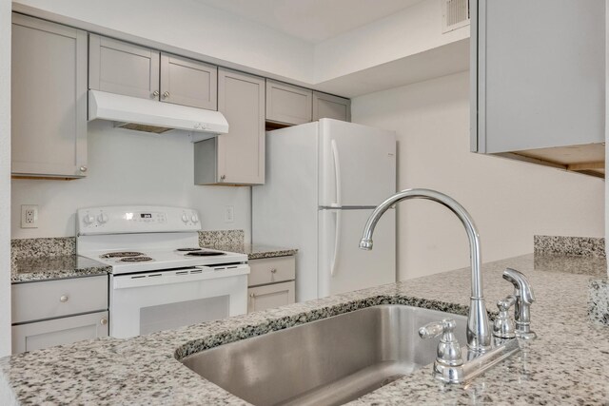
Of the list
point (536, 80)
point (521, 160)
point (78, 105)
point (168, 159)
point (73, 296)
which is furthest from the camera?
point (168, 159)

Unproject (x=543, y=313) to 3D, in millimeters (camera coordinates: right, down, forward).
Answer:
(619, 285, 1104)

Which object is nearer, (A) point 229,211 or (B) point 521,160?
(B) point 521,160

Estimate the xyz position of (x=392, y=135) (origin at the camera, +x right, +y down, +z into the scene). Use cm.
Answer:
(70, -54, 338)

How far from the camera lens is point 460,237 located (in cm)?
317

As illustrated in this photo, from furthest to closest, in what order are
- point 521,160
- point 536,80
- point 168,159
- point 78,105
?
point 168,159
point 78,105
point 521,160
point 536,80

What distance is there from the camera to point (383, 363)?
1266 mm

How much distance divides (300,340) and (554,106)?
0.79 meters

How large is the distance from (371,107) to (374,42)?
82 centimetres

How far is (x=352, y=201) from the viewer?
304 cm

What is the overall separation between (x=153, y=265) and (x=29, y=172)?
787 mm

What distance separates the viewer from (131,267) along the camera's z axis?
213 centimetres

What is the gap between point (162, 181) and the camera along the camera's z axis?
299 centimetres

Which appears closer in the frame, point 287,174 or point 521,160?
point 521,160

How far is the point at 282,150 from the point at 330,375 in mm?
2236

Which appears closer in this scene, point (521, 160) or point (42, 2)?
point (521, 160)

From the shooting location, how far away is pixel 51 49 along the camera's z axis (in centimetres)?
227

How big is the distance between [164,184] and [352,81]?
1619 millimetres

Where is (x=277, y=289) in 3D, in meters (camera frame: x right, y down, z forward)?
(-0.18, 0.59, 2.90)

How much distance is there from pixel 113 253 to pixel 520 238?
2624 mm

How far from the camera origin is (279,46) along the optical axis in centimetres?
314

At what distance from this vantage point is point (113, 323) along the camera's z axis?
82.2 inches

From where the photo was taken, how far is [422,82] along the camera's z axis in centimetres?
337
